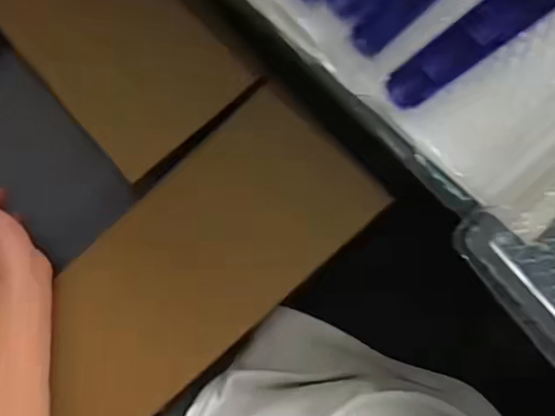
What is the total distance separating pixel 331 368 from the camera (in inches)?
19.40

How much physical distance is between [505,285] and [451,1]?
204 millimetres

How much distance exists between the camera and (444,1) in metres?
0.37

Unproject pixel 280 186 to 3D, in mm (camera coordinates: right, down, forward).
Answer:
(4, -22, 532)

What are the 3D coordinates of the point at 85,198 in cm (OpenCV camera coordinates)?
(-22.1, -1.2, 61.3)

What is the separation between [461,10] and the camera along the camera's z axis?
37.1 cm

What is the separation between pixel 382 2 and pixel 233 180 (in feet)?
0.75

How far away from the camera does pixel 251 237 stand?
0.53m

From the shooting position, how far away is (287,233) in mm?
531

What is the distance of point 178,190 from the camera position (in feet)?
1.72

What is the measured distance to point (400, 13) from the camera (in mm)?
383

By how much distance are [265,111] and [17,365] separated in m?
0.32

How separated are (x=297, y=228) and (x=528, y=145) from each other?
236 mm

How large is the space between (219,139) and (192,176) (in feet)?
0.15

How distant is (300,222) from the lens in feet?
1.74

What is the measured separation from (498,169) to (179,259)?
30.4 centimetres

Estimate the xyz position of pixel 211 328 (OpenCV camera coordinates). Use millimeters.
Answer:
(-63, 117, 515)

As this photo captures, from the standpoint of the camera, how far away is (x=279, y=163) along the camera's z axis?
20.92 inches
